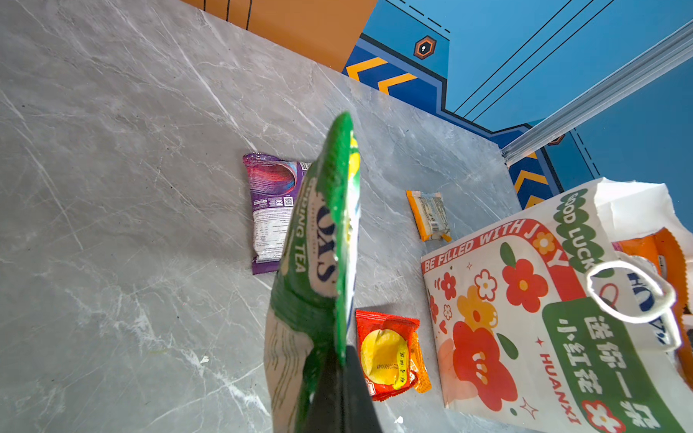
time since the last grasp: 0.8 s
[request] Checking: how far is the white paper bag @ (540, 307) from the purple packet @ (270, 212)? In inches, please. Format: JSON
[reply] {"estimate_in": 12.0}
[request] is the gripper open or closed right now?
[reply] closed on a green packet
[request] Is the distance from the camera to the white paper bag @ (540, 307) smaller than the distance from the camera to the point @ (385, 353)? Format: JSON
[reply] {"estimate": true}
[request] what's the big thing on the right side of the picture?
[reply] it's a white paper gift bag with red and yellow flowers on it.
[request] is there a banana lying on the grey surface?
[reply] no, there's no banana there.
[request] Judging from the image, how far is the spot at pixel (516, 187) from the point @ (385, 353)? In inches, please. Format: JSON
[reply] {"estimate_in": 28.4}
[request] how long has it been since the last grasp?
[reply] it's been 0.8 s since the last grasp.
